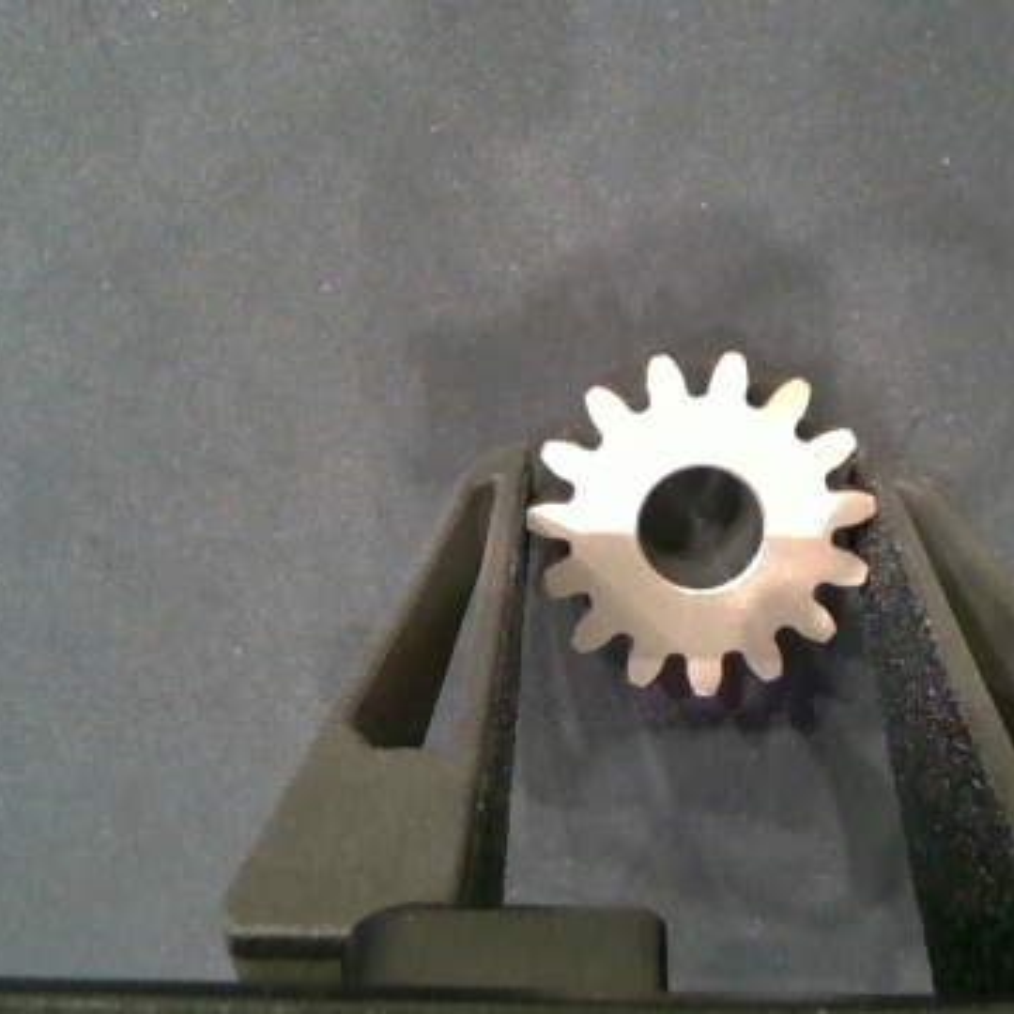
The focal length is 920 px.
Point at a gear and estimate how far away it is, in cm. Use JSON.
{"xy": [702, 519], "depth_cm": 13.0}
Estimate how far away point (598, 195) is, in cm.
12.7
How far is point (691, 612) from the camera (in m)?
0.11
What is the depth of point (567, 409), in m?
0.13
